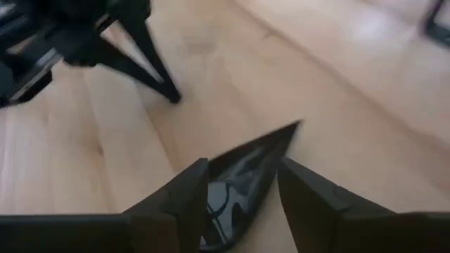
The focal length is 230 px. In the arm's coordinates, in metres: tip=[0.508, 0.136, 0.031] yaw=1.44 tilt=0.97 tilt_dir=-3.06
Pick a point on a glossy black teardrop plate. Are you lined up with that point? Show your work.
Glossy black teardrop plate: at (247, 169)
Spot straight below the gripper: (255, 186)
Offset right in the image ≈ -0.003 m
Offset up in the image ≈ 0.011 m
Image right, in the arm's axes = (cos(yaw), sin(yaw)) = (cos(1.44), sin(1.44)) = (0.130, 0.991)
Image up, in the arm's axes = (-sin(yaw), cos(yaw)) = (-0.991, 0.130)
Move = offset right × image right + offset up × image up = -0.003 × (0.130, 0.991) + 0.011 × (-0.991, 0.130) = (-0.011, -0.002) m
Goal = tip + move = (0.508, 0.136) + (-0.011, -0.002) = (0.497, 0.134) m
Distance to move = √((-0.011)² + (-0.002)²) = 0.011 m
Lined up (within 0.02 m)? 0.011 < 0.02, so yes
